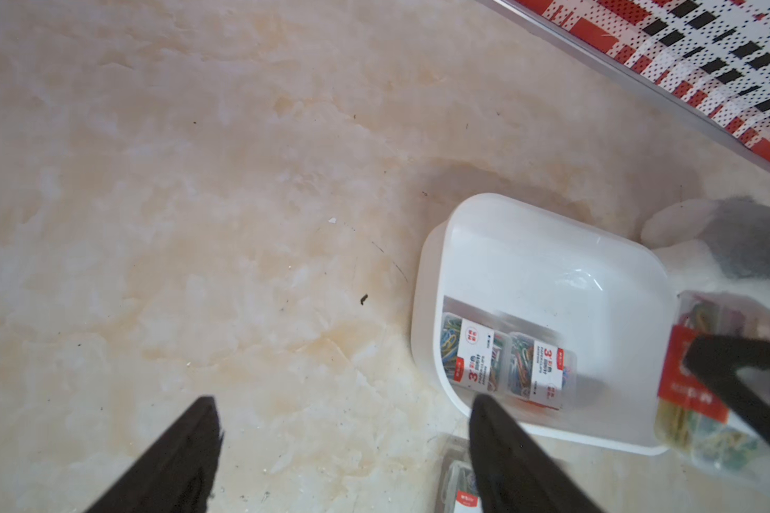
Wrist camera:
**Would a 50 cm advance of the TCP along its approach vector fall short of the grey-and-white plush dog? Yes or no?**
No

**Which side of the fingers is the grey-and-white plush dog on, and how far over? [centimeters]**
Right: 36.6 cm

